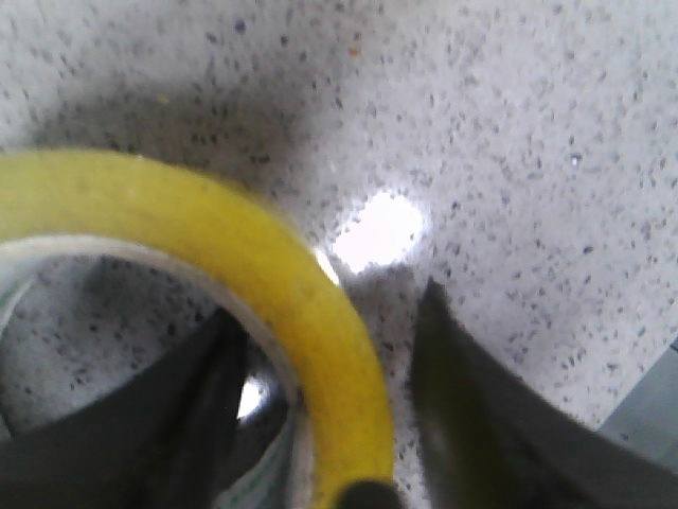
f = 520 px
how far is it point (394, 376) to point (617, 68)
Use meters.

0.104 m

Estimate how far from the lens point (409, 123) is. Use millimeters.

139 mm

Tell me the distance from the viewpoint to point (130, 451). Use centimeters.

6.6 cm

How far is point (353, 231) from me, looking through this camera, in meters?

0.139 m

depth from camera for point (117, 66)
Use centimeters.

13.2 cm

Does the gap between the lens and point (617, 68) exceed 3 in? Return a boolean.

True

